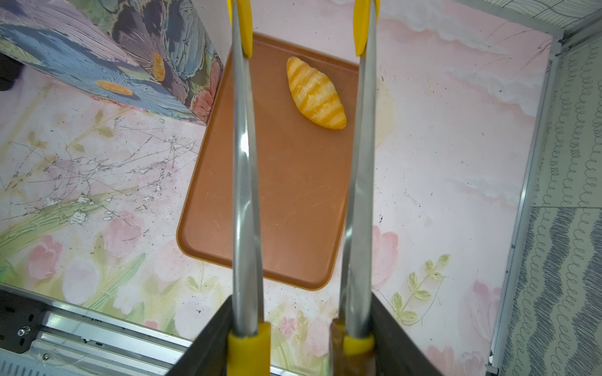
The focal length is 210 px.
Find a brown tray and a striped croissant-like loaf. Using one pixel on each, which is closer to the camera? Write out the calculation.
Brown tray: pixel (304, 153), depth ≈ 37.7 cm
Striped croissant-like loaf: pixel (316, 99), depth ≈ 34.0 cm
Compare the depths: 34.0 < 37.7
Closer to the camera: striped croissant-like loaf
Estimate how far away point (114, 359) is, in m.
0.343
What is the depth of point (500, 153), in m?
0.398
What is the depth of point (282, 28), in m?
0.394
